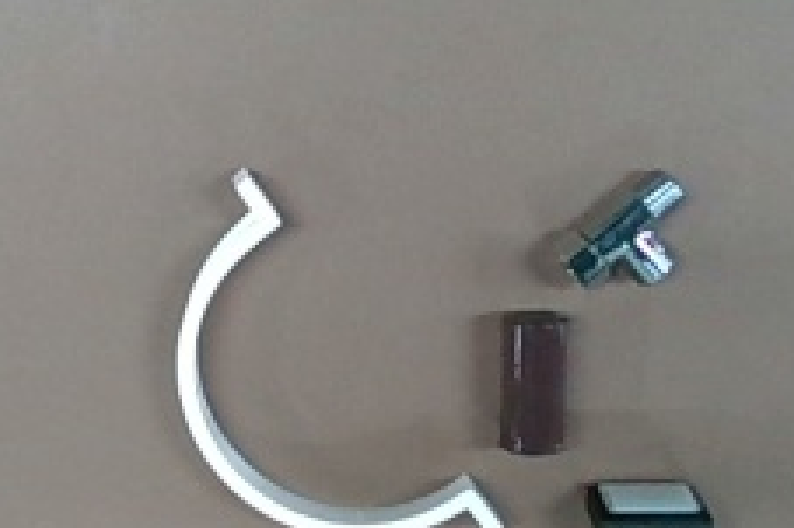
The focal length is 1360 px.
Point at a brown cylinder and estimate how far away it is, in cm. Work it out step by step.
Location: (533, 396)
Endpoints: (535, 312), (535, 452)
Apparent size = 452 - 312 = 140 px
True size: about 6.3 cm
Distance from the camera = focal length * true size / apparent size = 1360 * 6.3 / 140 = 61.2 cm
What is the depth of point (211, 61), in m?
0.60
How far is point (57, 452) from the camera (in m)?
0.64
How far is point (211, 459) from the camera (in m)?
0.61
